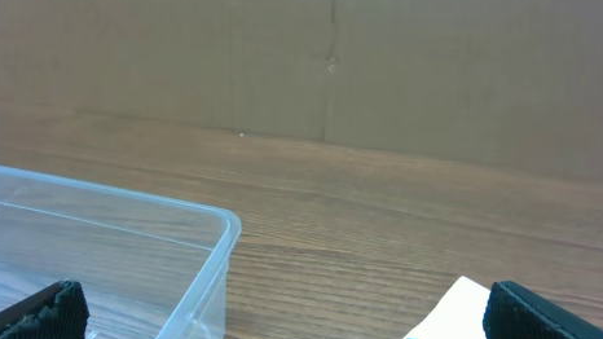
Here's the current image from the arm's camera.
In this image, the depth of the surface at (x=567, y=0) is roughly 49.9 cm.
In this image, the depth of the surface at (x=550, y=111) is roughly 56.2 cm.
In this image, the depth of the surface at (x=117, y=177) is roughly 52.1 cm.
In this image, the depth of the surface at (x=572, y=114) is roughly 55.8 cm.
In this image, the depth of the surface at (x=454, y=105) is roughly 58.5 cm.
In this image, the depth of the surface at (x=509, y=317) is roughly 8.8 cm.
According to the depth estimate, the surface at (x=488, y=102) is 57.4 cm from the camera.
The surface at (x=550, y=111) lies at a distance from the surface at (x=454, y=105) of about 11.9 cm.
